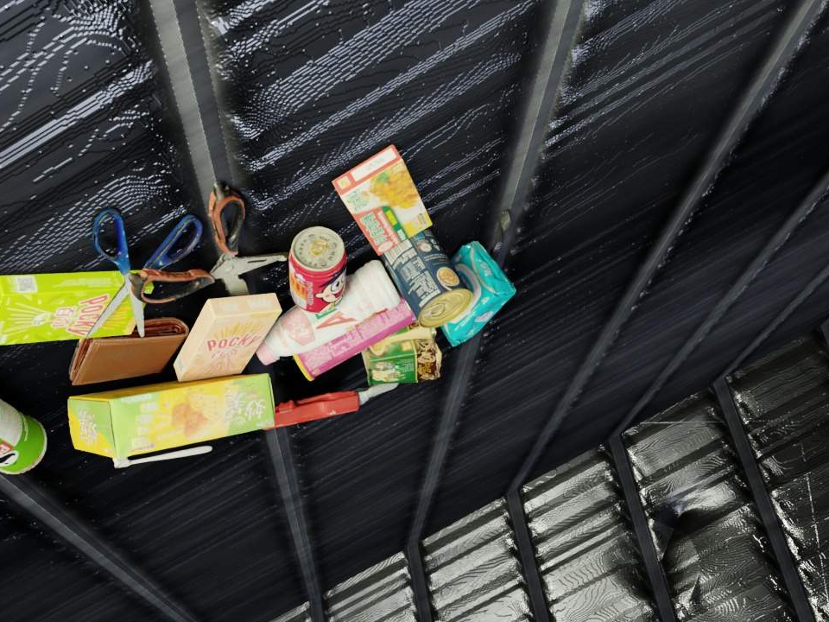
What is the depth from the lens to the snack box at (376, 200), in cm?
90.5
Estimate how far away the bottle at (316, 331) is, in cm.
102.6
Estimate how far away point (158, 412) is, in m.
0.946
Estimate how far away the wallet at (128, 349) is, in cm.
93.3
